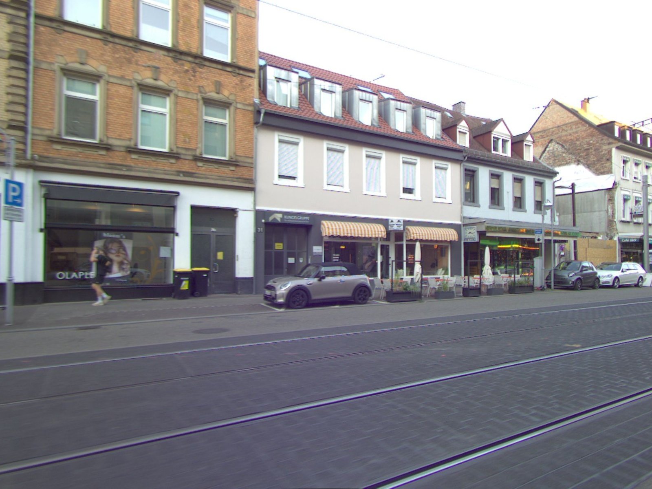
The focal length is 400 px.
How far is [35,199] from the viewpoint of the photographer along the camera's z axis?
13.0 meters

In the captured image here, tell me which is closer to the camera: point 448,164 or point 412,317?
point 412,317

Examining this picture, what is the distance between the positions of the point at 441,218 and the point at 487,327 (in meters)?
14.9

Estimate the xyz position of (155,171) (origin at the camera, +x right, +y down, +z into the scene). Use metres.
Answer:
(-6.13, -2.54, 14.58)

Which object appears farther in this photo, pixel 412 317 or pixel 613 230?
pixel 613 230

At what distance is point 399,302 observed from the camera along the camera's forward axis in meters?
13.3

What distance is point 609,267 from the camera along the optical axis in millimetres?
23048

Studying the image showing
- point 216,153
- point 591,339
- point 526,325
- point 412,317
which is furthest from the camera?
point 216,153

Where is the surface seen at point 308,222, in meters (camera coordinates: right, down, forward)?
(-0.78, -0.94, 18.10)

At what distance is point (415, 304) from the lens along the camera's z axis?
12642 millimetres

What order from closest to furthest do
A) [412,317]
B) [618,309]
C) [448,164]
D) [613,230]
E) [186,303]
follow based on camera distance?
[412,317]
[618,309]
[186,303]
[448,164]
[613,230]

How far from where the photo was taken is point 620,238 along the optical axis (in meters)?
32.4

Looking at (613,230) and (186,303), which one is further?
(613,230)

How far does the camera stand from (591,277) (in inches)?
867

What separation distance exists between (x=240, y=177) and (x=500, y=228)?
1456cm

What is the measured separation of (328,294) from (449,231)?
423 inches

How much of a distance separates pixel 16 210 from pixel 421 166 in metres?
17.6

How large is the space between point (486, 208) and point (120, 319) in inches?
816

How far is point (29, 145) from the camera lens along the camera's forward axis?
510 inches

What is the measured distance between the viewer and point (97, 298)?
12.7 metres

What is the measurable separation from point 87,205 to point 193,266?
13.9ft

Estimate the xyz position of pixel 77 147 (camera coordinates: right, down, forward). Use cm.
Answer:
(-832, -312, 1361)

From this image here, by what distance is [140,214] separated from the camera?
58.5 ft
